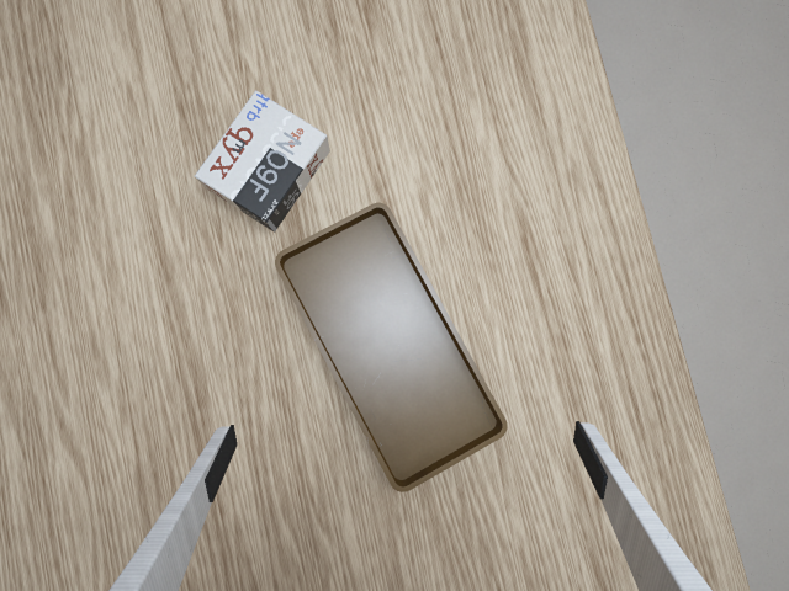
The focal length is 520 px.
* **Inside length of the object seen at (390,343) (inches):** 6.4
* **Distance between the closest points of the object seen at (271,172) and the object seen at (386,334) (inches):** 0.7
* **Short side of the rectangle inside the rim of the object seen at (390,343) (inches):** 3.0
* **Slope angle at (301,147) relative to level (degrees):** 0
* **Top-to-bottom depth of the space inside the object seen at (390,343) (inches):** 0.6
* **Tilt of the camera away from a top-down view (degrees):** 6
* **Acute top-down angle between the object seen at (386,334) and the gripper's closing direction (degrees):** 62
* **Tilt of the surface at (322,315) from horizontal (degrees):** 0
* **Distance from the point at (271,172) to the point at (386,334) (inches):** 5.0
